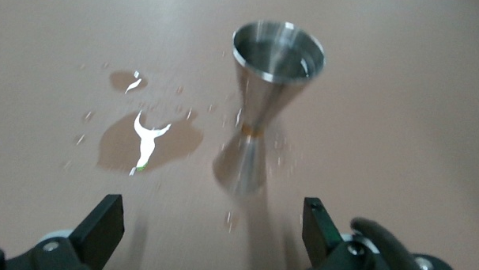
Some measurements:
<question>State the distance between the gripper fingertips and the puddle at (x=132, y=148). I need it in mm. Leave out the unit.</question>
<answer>101</answer>
